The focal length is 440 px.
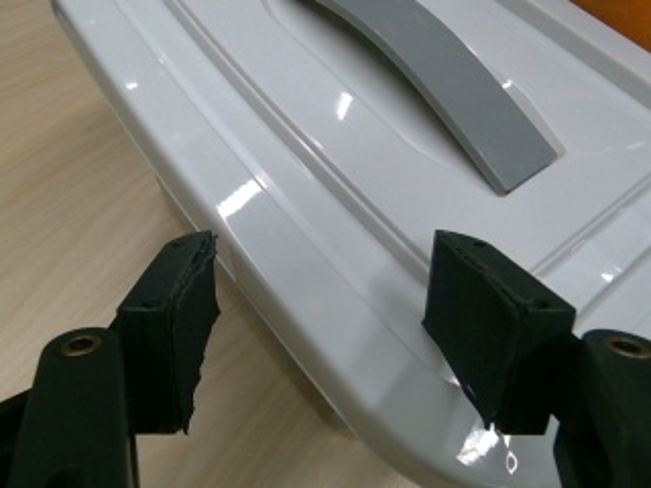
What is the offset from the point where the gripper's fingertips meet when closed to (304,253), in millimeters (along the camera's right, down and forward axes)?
(-5, -5, 1)

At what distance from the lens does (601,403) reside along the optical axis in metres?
0.062

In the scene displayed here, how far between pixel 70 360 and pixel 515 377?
0.231ft

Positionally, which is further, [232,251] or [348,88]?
[348,88]

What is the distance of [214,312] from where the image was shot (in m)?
0.099

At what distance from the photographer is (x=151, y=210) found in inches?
10.19

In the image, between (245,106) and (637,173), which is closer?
(245,106)

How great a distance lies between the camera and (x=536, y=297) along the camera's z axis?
2.99 inches

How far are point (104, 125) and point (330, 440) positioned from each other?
0.244 meters

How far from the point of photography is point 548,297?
7.6cm

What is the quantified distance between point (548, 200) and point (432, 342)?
0.091 m

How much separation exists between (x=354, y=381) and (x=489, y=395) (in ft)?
0.087

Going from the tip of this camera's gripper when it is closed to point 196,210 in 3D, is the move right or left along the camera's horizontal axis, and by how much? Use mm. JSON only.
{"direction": "left", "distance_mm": 37}

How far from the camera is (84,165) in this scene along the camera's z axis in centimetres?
26.8

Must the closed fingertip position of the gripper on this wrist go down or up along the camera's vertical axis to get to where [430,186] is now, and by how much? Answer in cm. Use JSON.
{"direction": "up", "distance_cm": 2.7}

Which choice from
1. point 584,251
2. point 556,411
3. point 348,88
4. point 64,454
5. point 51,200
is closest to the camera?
point 64,454

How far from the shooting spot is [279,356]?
0.749 feet

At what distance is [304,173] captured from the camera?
0.144 meters

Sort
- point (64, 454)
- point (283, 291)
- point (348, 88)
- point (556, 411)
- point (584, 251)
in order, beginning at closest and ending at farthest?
point (64, 454), point (556, 411), point (283, 291), point (584, 251), point (348, 88)

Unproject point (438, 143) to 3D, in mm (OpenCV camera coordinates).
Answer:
(42, -38, 171)

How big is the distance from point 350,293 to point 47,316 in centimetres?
18.7

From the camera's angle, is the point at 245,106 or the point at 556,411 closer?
the point at 556,411

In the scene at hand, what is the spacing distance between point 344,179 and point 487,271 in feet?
0.222

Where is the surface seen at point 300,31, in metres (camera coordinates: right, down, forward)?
(-0.011, -0.091, 0.188)

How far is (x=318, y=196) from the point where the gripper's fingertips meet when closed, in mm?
33

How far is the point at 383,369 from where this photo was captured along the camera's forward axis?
97mm

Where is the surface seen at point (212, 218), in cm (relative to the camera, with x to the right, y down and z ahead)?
(-3.1, -0.7, 11.7)
